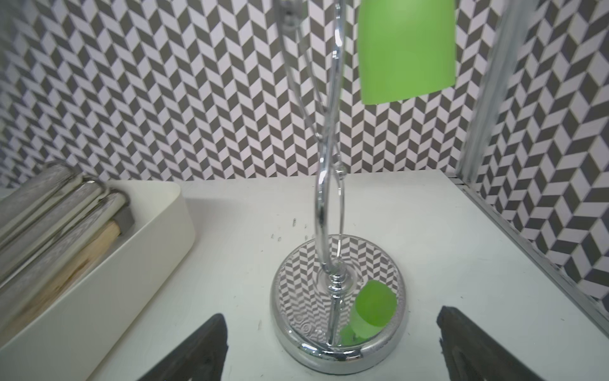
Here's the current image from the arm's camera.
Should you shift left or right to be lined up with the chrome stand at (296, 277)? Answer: left
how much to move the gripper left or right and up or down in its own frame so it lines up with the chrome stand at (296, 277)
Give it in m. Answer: left: 0.023; down: 0.092
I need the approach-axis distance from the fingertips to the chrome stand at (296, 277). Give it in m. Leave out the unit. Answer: 0.111
